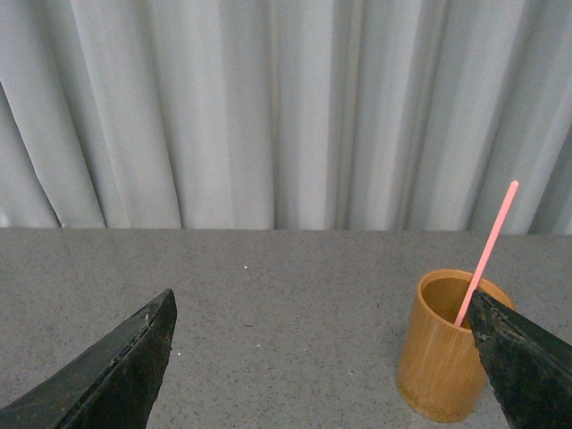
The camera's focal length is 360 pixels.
Measured from the camera, the point at [12, 247] sits behind the point at [398, 399] by 23 cm.
Measured from the camera, the point at [129, 294] sits behind the point at [375, 342] by 7 cm.
Measured from the camera, the point at [14, 183] sits behind the point at [231, 371] by 20 cm.
The distance separating the point at [14, 183] and the point at [305, 109] is roughly 51 cm.
